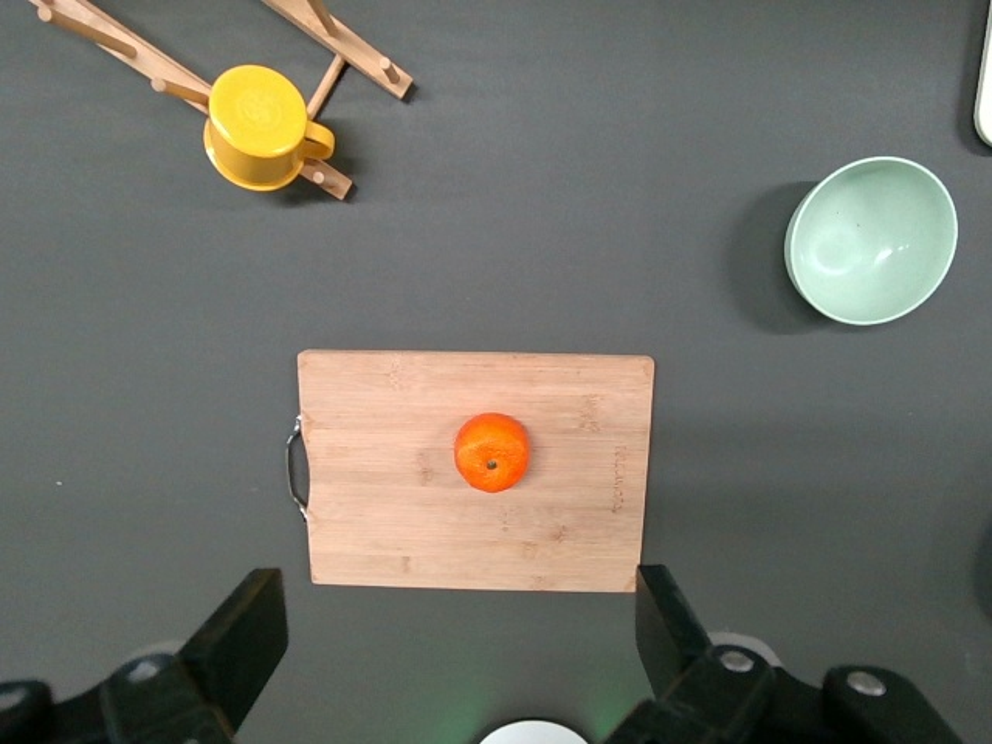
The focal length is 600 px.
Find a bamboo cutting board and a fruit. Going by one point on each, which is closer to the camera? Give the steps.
Bamboo cutting board: pixel (394, 518), depth: about 59.3 cm
Fruit: pixel (490, 442), depth: about 51.4 cm
Depths: 51.4 < 59.3
Closer to the camera: fruit
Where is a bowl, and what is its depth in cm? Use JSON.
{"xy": [873, 233], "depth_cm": 52.9}
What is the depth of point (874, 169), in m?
0.491
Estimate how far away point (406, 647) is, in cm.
63.3
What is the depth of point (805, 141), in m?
0.523
